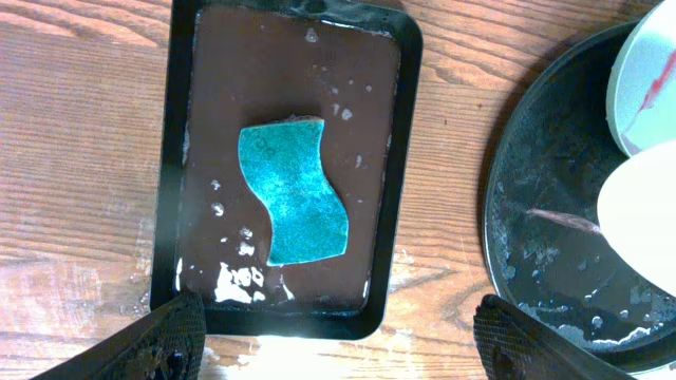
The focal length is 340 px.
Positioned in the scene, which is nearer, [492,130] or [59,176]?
[59,176]

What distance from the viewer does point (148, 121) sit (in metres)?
0.28

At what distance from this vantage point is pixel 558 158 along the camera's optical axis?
1.117ft

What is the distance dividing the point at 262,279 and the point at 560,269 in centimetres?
30.2

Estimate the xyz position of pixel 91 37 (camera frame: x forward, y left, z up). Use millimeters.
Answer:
(270, 199, 123)

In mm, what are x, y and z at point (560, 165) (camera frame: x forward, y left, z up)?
(342, -220, 26)

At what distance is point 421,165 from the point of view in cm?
32.4

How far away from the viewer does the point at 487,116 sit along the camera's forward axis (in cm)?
32.9

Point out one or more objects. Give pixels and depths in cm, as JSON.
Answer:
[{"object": "rectangular black tray", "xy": [169, 158], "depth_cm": 26.3}, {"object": "wavy teal sponge", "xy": [294, 190], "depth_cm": 28.7}]

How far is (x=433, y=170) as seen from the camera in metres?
0.33

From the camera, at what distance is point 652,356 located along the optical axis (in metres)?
0.37

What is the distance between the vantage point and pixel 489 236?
33.0 centimetres

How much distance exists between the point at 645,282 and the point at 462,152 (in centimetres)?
26.2

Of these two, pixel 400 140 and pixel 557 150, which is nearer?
pixel 400 140

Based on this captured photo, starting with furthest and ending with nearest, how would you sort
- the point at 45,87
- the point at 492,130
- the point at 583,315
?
the point at 583,315, the point at 492,130, the point at 45,87

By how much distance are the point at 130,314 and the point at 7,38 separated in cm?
23.9

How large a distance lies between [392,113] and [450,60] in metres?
0.08

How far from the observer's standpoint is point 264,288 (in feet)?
1.01
